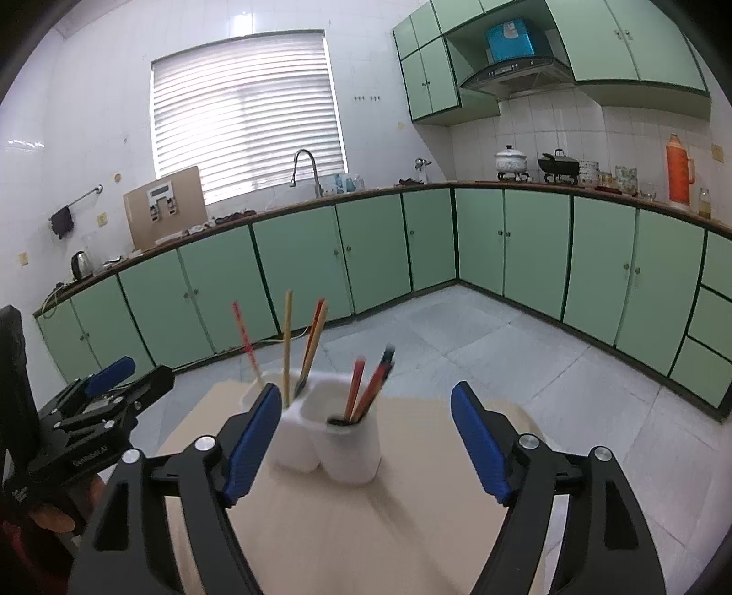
How far is point (508, 238) from me, looking through this camera?
(A) 2.14 m
(B) 1.08 m
(C) 1.52 m
(D) 3.01 m
-> (C) 1.52 m
Depth estimate for point (444, 159), please.
(A) 2.32 m
(B) 1.54 m
(C) 3.50 m
(D) 5.27 m
-> (A) 2.32 m
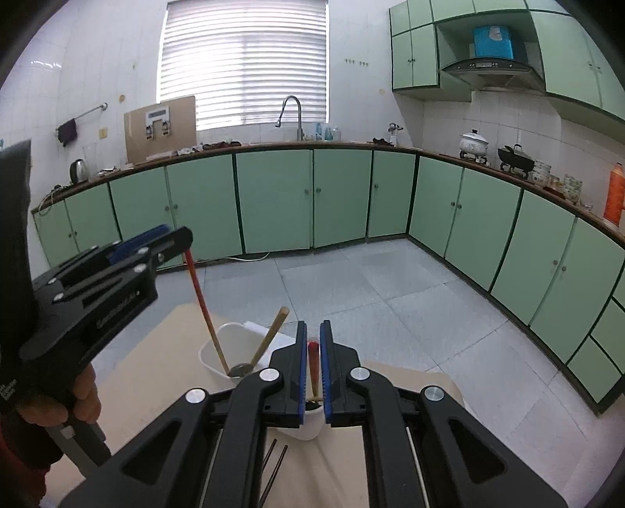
How far is point (136, 190) from me, looking through this camera?
(A) 0.57 m
(B) 1.14 m
(C) 0.28 m
-> (B) 1.14 m
Depth estimate for point (212, 80), please.
(A) 1.35 m
(B) 0.63 m
-> (A) 1.35 m
